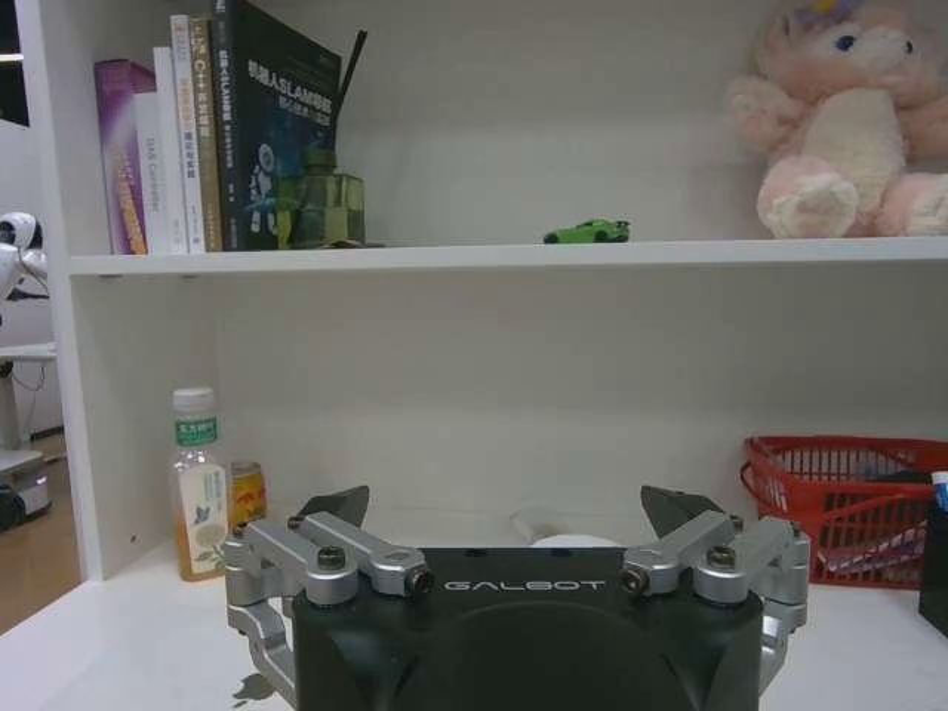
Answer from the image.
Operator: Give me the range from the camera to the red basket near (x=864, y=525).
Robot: 568 millimetres
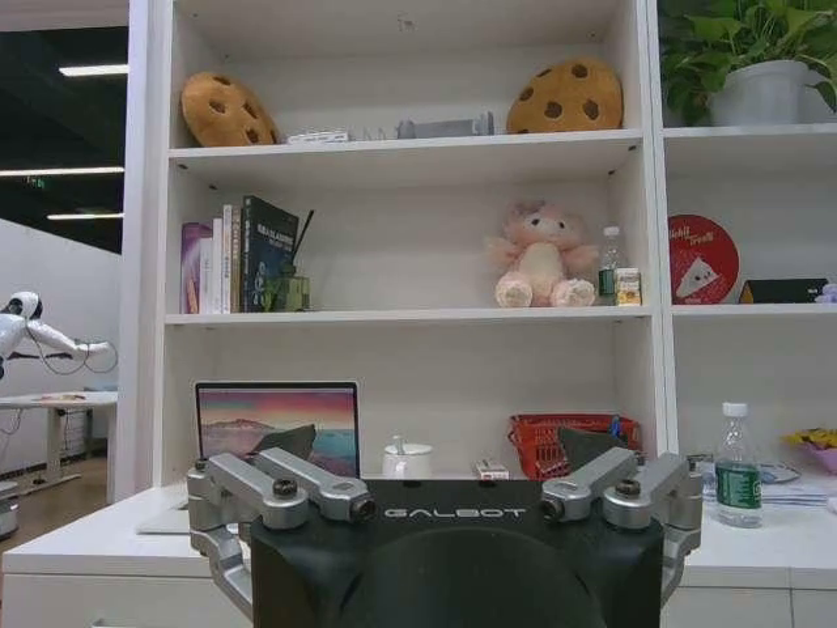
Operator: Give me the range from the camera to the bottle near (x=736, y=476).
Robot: 743 millimetres
